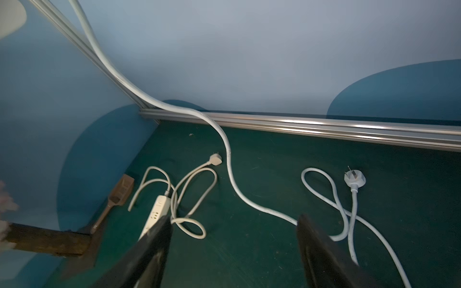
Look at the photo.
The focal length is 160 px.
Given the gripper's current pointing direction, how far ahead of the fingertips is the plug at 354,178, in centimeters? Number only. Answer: 21.8
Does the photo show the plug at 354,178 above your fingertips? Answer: yes
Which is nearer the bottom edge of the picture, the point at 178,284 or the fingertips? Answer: the point at 178,284
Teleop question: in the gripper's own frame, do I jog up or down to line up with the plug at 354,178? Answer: down
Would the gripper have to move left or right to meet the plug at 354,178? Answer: right
